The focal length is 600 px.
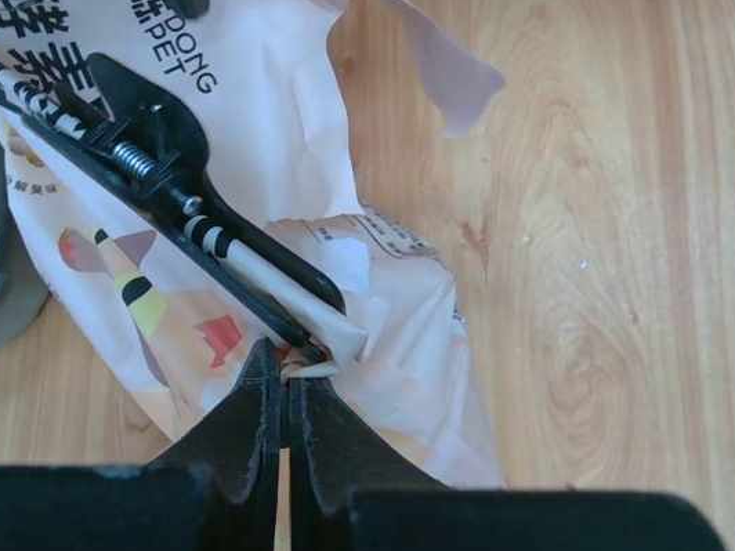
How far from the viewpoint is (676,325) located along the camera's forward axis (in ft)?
0.805

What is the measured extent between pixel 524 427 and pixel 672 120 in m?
0.140

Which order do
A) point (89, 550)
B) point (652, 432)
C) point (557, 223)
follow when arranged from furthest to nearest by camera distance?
point (557, 223) → point (652, 432) → point (89, 550)

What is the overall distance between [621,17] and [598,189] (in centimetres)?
8.0

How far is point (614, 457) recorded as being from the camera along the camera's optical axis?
9.43 inches

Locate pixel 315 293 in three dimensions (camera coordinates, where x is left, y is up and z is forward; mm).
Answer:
(11, -4, 124)

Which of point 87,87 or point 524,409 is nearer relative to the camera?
point 87,87

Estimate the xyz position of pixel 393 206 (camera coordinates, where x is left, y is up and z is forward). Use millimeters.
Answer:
(-11, 32, 282)

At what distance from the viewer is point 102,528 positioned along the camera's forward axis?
30mm

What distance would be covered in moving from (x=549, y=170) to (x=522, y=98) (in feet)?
0.120

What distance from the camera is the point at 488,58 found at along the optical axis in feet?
0.944

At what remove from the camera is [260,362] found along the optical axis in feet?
0.415

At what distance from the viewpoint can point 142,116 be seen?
0.395 feet

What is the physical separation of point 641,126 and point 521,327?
0.098 metres

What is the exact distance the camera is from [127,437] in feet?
0.943

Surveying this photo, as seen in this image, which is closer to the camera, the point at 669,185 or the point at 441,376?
the point at 441,376

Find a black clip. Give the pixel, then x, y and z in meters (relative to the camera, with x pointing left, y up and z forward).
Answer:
(165, 184), at (0.042, 0.019, 0.120)

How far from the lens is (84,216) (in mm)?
200
